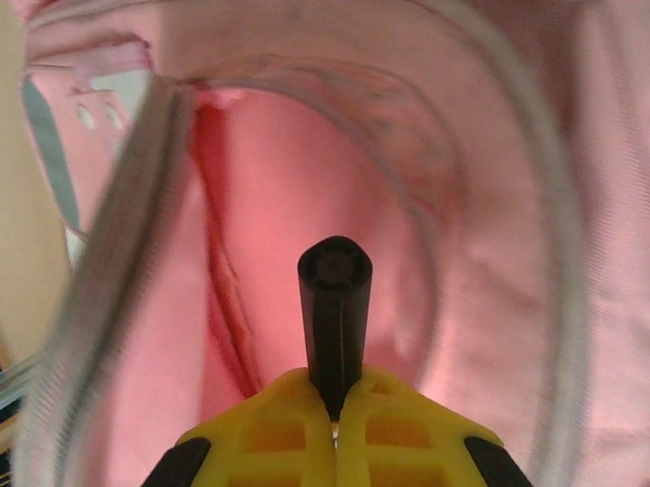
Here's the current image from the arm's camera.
By my estimate, the pen @ (335, 294) is 6.7 cm from the camera.
The distance between the lens and the spot at pixel (609, 172) is 9.9 cm.
From the lens, the spot at pixel (624, 287) is about 10.5 cm away.
From the lens, the spot at pixel (599, 112) is about 9.6 cm away.
The range from the camera to the spot at pixel (81, 135) is 24.4 cm.
The depth of the spot at pixel (86, 93) is 22.2 cm.
Looking through the camera, the spot at pixel (54, 404) is about 8.3 cm away.
